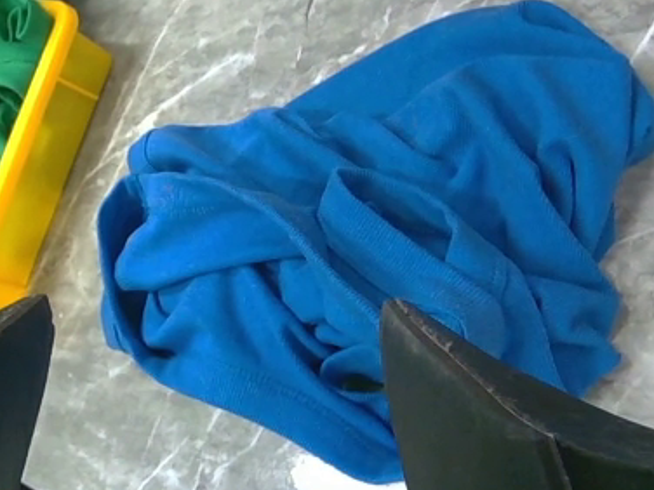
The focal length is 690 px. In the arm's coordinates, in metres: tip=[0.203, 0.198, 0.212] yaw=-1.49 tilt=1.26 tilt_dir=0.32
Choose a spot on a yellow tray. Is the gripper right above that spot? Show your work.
Yellow tray: pixel (73, 68)
Where the gripper would land: (504, 381)
Gap right in the image ~ -0.256 m
Gap up in the image ~ 0.227 m
Image right, in the arm's axes = (cos(yaw), sin(yaw)) = (cos(-1.49), sin(-1.49)) = (0.081, -0.997)
Image up, in the arm's axes = (-sin(yaw), cos(yaw)) = (0.997, 0.081)
Move = gap right * image right + gap up * image up = -0.256 * (0.081, -0.997) + 0.227 * (0.997, 0.081) = (0.206, 0.274) m
Goal = tip + move = (0.203, 0.198) + (0.206, 0.274) = (0.409, 0.472) m
Distance to move = sqrt(0.206**2 + 0.274**2) = 0.343 m
Lined up (within 0.02 m)? 0.343 >= 0.02, so no
